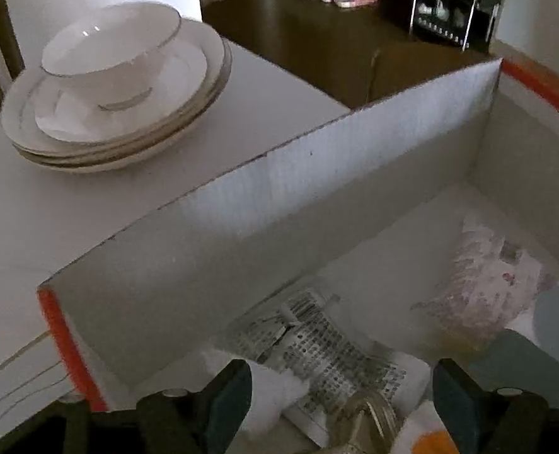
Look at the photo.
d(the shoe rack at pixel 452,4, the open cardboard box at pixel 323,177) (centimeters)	191
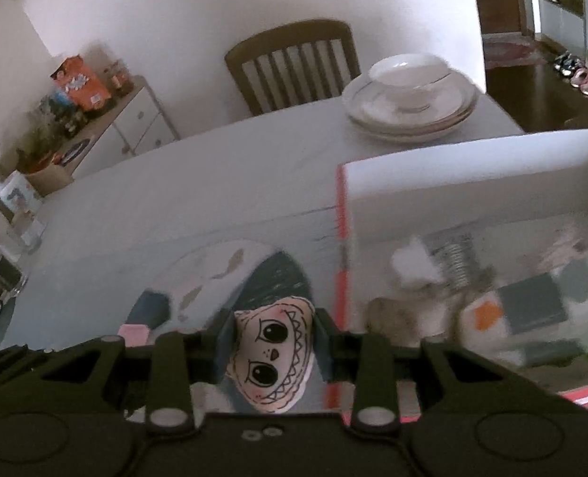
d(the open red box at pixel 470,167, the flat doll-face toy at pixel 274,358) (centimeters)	25
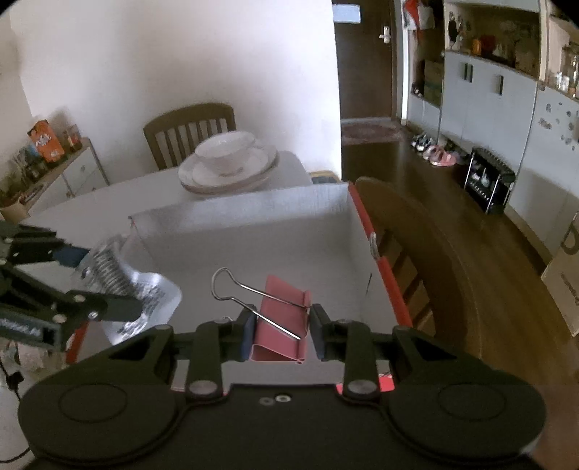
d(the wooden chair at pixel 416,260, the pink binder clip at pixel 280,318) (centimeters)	31
